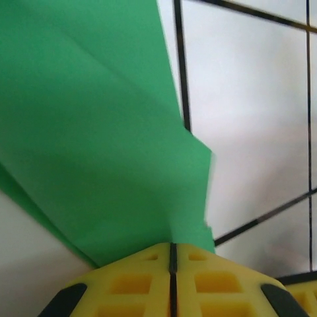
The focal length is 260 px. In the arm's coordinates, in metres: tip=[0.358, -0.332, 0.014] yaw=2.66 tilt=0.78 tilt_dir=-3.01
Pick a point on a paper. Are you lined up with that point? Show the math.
Paper: pixel (92, 146)
Spot straight below the gripper: (167, 252)
Offset right in the picture ~ -0.028 m
Offset up in the picture ~ 0.039 m
Picture right, in the arm's axes = (cos(yaw), sin(yaw)) = (cos(2.66), sin(2.66)) = (-0.886, 0.463)
Picture up, in the arm's axes = (-sin(yaw), cos(yaw)) = (-0.463, -0.886)
Move = offset right * picture right + offset up * picture up = -0.028 * (-0.886, 0.463) + 0.039 * (-0.463, -0.886) = (0.007, -0.048) m
Target = tip + move = (0.358, -0.332) + (0.007, -0.048) = (0.365, -0.380) m
Length of the move = sqrt(0.007**2 + (-0.048)**2) = 0.049 m
Lined up (within 0.02 m)? 0.049 >= 0.02, so no
